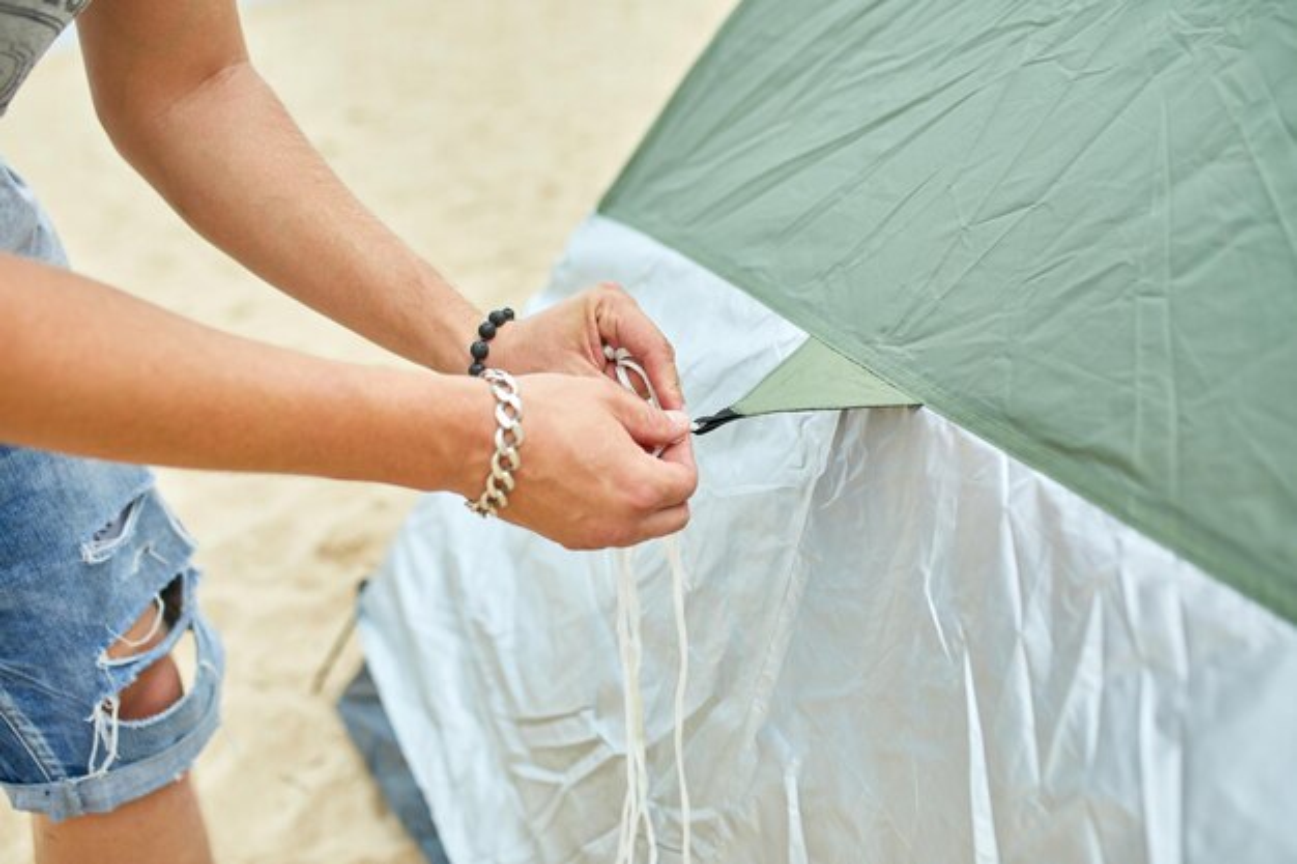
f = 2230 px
Prompt: Along the viewing direction, how far away is the silver chain bracelet seen at <502, 444>? No need to be exact.
Response: 39 inches

